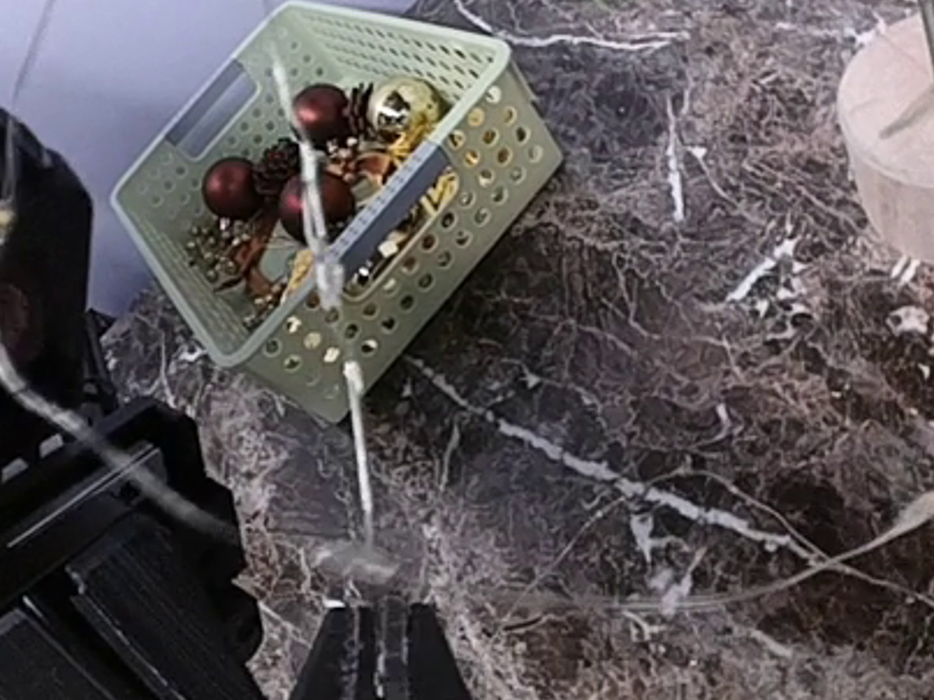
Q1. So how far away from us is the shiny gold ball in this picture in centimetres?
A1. The scene depth at the shiny gold ball is 49.1 cm.

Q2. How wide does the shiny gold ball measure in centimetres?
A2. Side to side, the width of the shiny gold ball is about 4.7 cm.

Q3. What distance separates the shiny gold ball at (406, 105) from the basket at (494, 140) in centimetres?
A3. In the real scene, the shiny gold ball at (406, 105) and the basket at (494, 140) are separated by 11.2 cm, point to point.

